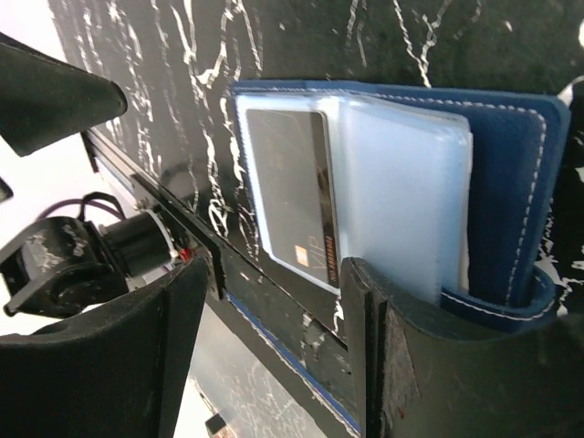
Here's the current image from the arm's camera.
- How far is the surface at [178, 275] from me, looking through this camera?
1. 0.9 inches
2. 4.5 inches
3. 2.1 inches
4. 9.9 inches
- 2.
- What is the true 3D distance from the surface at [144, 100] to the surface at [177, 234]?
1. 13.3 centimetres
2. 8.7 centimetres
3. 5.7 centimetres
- 1.
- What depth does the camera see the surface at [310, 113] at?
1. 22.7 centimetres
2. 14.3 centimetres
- 2.
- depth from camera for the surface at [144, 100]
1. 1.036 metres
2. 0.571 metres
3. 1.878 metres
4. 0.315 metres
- 4.
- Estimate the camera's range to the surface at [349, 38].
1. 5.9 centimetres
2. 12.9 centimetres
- 2.
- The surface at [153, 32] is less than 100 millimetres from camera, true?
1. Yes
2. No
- 2.
